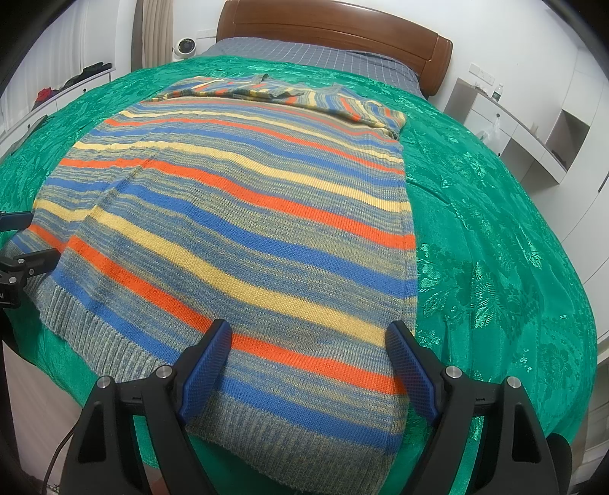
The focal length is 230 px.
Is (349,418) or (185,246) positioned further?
(185,246)

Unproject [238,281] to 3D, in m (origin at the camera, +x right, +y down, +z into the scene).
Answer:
(-0.030, 0.010, 0.101)

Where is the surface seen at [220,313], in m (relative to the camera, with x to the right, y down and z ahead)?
(-0.037, 0.023, 0.095)

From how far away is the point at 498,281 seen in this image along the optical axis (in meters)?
0.127

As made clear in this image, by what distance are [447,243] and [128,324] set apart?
0.616 ft

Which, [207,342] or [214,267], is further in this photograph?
[214,267]

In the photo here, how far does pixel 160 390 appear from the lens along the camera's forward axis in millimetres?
53

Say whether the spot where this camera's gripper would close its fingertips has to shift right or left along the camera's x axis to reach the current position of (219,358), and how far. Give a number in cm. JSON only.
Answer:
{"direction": "left", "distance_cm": 3.4}

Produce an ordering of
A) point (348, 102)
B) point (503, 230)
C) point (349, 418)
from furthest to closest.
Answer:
point (348, 102)
point (503, 230)
point (349, 418)

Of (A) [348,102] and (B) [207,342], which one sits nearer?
(B) [207,342]

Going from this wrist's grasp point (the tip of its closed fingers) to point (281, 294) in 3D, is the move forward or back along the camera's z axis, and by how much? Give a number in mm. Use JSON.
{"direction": "back", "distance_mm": 28}

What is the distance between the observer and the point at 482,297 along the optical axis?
0.116 metres

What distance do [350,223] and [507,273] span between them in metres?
0.139

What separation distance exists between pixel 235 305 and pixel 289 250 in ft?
0.119

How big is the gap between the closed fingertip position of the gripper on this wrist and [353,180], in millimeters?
99

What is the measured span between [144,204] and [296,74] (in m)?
0.595

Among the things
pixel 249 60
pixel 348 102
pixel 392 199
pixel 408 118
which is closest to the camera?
pixel 392 199

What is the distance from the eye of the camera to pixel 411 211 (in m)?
0.145

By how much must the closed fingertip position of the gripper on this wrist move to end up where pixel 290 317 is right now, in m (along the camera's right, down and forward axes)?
(-0.008, -0.012, -0.033)

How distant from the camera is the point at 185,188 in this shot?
0.401 ft

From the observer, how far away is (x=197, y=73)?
38.4 cm

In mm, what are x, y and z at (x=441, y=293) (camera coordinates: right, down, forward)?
(75, 18, 114)

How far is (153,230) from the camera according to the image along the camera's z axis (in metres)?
0.103

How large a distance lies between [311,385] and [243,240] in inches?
2.85

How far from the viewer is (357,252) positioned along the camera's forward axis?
0.117m

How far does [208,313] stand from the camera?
0.094m

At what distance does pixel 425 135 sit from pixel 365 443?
0.389 m
